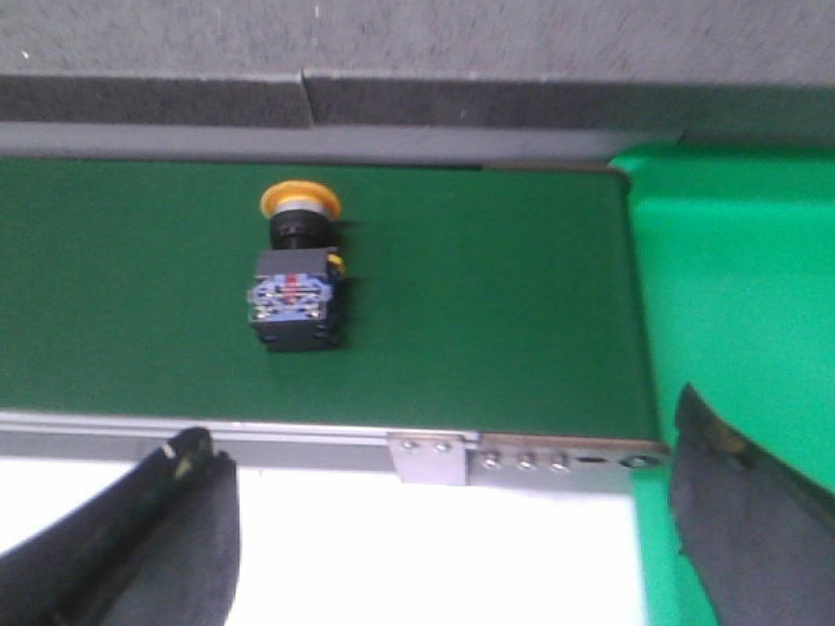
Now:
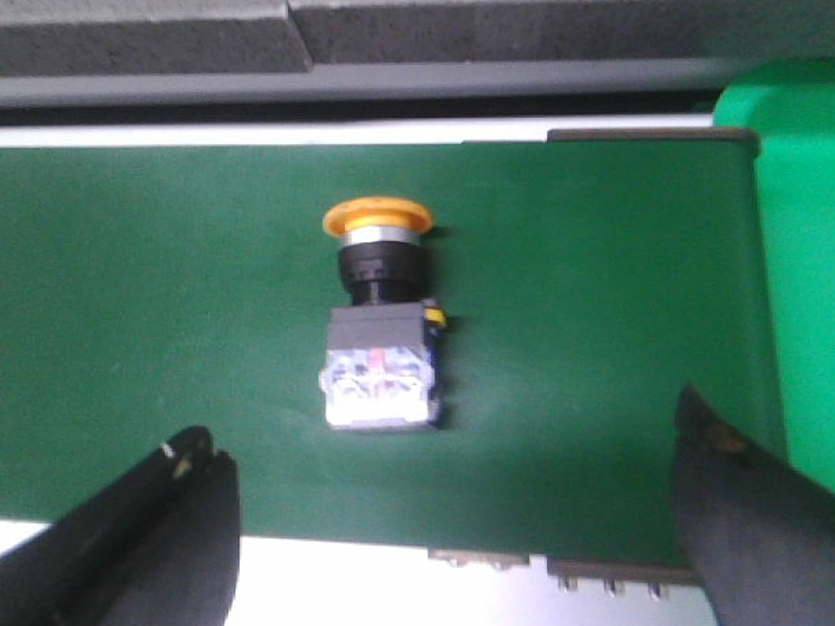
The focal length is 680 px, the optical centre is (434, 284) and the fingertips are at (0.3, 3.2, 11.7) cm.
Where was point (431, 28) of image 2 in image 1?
[402, 97]
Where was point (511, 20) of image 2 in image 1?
[458, 93]
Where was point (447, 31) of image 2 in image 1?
[414, 100]
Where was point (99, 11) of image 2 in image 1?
[163, 70]
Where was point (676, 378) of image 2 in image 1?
[549, 329]
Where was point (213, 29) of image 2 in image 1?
[246, 89]
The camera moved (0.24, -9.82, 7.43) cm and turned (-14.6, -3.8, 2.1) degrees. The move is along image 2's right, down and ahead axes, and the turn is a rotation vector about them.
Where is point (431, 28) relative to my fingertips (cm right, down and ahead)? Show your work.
Match in image 1: (402, 97)
Lens distortion: small
Without the rotation = (402, 97) rotated by (14.6, 3.8, -2.1) degrees = (435, -107)
Shift in y = -107 - 28 = -135 px
Pixels from centre = -107 - 284 = -391 px
Depth = (focal length * move down - pixels from centre * move ahead) / shift = (680 * (-9.82) - (-391) * 7.43) / (-135) = (-6677.6 - (-2905.13)) / (-135) = -3772.47 / (-135) = 27.9 cm
Right of the camera = (x - centre x) * depth / focal length = (431 - 434) * 27.9 / 680 = -0.1 cm
Down from the camera = (y - centre y) * depth / focal length = (28 - 284) * 27.9 / 680 = -10.5 cm
From the fingertips = (right, down, depth) - fingertips = (-0.1, -10.5, 27.9) - (0.3, 3.2, 11.7) = (-0.4, -13.7, 16.2) cm
Would closing now pinch that exact spot? no
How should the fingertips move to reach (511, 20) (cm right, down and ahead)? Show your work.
Match in image 1: (458, 93)
Lens distortion: small
Without the rotation = (458, 93) rotated by (14.6, 3.8, -2.1) degrees = (498, -116)
Shift in y = -116 - 20 = -136 px
Pixels from centre = -116 - 284 = -400 px
Depth = (focal length * move down - pixels from centre * move ahead) / shift = (680 * (-9.82) - (-400) * 7.43) / (-136) = (-6677.6 - (-2972)) / (-136) = -3705.6 / (-136) = 27.2 cm
Right of the camera = (x - centre x) * depth / focal length = (511 - 434) * 27.2 / 680 = 3.1 cm
Down from the camera = (y - centre y) * depth / focal length = (20 - 284) * 27.2 / 680 = -10.6 cm
From the fingertips = (right, down, depth) - fingertips = (3.1, -10.6, 27.2) - (0.3, 3.2, 11.7) = (2.8, -13.8, 15.5) cm
Would closing now pinch that exact spot? no
